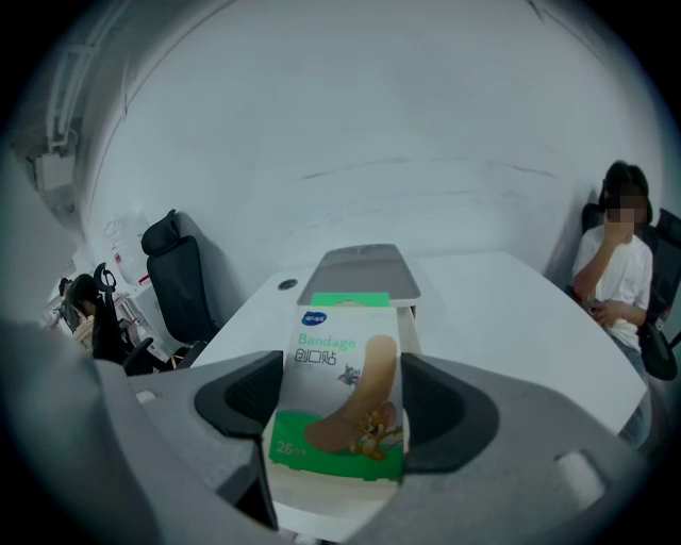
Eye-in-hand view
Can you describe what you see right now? I see a green and white bandage box between my gripper's jaws above a white table, with a grey-topped container behind it, black office chairs, and people seated on both sides of the room.
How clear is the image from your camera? It is fairly clear in the middle, but the view is strongly curved by a wide-angle lens and the corners are dark.
Estimate how far from the lens the point located at (341, 373) is. (in meters) 0.081 m
